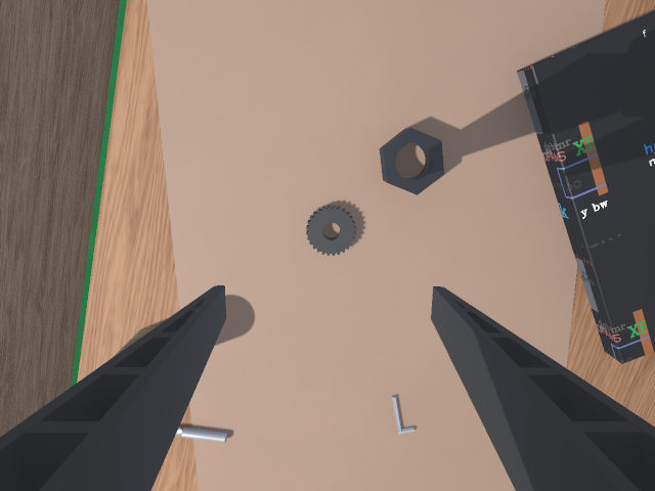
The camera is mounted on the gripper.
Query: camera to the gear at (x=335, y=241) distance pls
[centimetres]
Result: roughly 31.5 centimetres
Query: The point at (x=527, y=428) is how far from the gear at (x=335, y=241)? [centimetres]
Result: roughly 22.7 centimetres
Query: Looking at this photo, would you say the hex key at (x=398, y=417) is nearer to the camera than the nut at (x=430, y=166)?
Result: no
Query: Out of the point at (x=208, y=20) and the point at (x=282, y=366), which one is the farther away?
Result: the point at (x=282, y=366)
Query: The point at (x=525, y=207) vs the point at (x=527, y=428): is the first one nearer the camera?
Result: no
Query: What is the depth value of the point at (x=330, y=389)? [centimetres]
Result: roughly 35.1 centimetres
